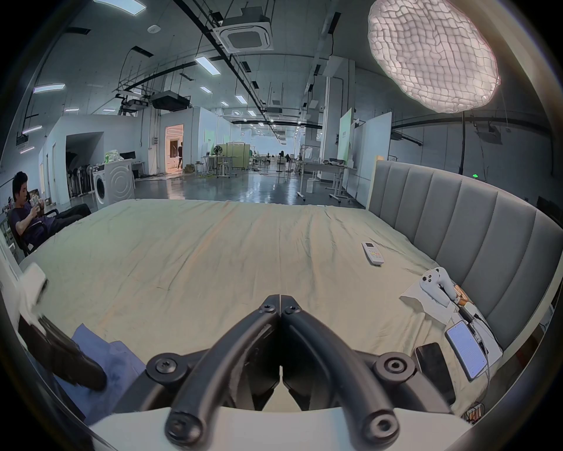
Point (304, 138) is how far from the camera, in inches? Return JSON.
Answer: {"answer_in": 253.2}
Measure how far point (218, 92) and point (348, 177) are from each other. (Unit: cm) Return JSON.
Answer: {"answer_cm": 654.7}
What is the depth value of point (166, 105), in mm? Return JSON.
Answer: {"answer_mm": 4519}
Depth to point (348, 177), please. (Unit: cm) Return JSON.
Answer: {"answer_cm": 391.6}
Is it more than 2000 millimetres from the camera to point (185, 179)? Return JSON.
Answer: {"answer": true}
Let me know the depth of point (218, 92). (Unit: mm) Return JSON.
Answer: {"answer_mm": 5363}
